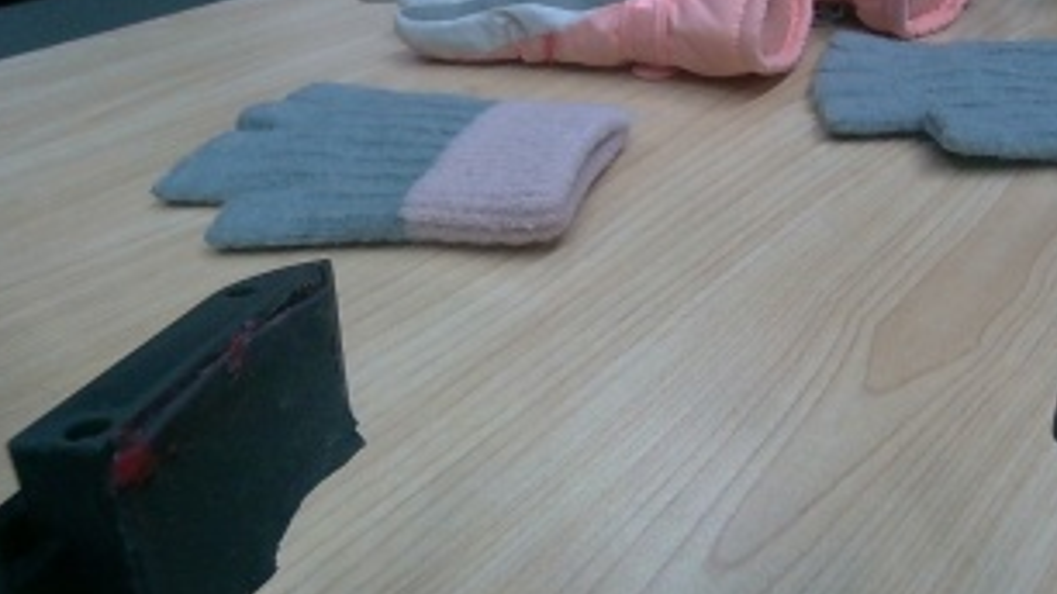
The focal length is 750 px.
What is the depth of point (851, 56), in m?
0.313
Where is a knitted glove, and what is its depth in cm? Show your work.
Pixel: (350, 164)
Edge pixels: (174, 167), (609, 161)
Apparent span = √((609 − 174)² + (167 − 161)²) = 435 px
Physical span ≈ 15.9 cm
Depth = focal length × physical span / apparent span = 750 × 15.9 / 435 = 27.4 cm
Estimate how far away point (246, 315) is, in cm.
7.5
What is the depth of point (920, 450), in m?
0.161
